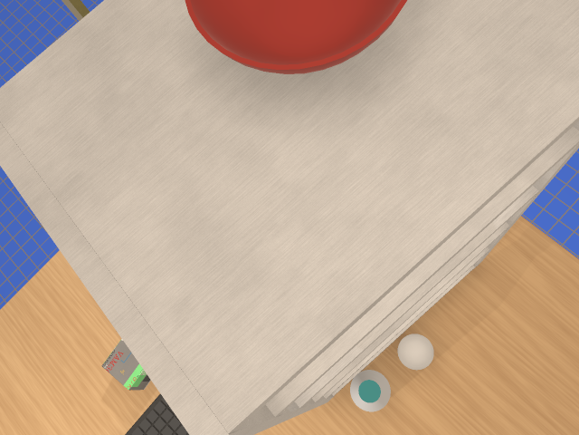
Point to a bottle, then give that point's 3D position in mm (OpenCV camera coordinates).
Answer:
[370, 391], at (110, 236, 745)

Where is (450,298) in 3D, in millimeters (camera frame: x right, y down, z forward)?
(272, 137, 927)

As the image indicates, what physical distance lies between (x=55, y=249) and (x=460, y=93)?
6.856ft

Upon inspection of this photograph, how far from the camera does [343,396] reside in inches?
35.83

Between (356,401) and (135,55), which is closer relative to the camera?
(135,55)

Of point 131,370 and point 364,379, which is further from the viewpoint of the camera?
point 131,370

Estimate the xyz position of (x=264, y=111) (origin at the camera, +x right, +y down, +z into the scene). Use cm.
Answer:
(-1.5, -6.4, 32.8)

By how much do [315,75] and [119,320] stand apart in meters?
0.18

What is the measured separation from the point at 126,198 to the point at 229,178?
0.07 m

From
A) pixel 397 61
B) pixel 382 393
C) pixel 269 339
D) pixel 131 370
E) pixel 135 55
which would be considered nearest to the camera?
pixel 269 339

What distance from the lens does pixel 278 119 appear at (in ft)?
1.07

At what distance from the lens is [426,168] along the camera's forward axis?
302 mm

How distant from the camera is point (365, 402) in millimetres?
766

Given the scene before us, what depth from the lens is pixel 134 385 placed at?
3.002 feet

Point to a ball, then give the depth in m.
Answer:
(415, 352), 0.858 m

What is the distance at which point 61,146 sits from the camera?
0.34m

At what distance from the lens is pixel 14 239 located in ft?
7.11

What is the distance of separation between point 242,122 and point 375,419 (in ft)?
2.31

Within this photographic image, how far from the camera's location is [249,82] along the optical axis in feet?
1.10
